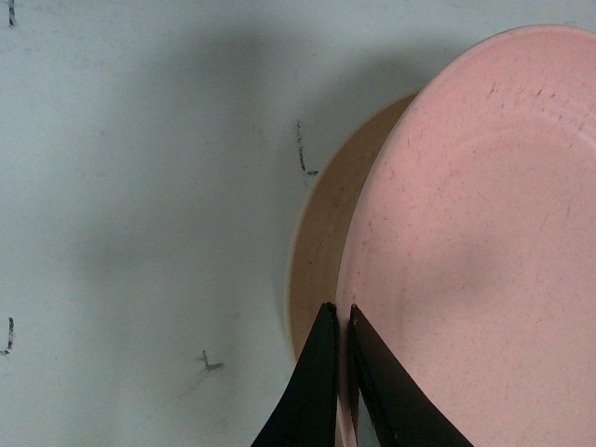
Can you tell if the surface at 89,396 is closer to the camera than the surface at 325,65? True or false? true
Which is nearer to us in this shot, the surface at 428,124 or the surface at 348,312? The closer one is the surface at 348,312.
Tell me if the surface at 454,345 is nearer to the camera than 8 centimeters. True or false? false
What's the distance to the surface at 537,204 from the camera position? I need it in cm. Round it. Its depth is about 16 centimeters.
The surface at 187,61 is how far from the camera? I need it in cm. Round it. About 19 centimeters.
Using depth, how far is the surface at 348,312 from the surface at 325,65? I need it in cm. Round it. Roughly 16 centimeters.
